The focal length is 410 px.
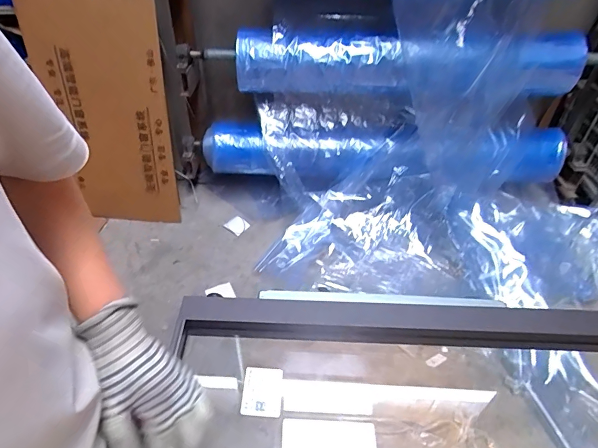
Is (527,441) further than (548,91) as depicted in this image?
No

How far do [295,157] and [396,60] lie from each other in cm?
56.2

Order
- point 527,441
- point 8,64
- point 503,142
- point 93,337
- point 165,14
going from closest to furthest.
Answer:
point 8,64 → point 93,337 → point 527,441 → point 165,14 → point 503,142

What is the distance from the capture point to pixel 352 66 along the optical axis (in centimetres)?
152.1

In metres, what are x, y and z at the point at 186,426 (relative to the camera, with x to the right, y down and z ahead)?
(-0.098, 0.174, 0.346)

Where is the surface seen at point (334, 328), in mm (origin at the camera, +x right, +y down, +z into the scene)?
(40, 120, 477)

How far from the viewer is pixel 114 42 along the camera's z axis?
146.3cm

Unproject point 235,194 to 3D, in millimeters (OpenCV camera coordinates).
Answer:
(-312, -142, 1973)

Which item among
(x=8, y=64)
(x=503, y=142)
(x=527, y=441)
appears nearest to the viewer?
(x=8, y=64)

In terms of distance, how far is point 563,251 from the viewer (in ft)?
5.852

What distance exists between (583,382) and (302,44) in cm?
144.5

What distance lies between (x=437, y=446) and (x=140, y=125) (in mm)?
1492

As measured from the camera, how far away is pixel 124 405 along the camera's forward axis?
330 millimetres

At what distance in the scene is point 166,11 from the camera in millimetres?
1550

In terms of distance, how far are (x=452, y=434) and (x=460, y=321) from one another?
95.2cm

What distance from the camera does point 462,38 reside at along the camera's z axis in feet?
4.350

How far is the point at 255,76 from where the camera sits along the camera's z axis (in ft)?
4.882

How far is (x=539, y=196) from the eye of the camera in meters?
1.852

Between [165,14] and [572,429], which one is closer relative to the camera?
[572,429]

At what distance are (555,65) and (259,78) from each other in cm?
107.5

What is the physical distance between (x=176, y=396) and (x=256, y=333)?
139 millimetres

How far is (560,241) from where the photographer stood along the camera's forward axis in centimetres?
177.4

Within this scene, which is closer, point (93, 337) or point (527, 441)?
point (93, 337)
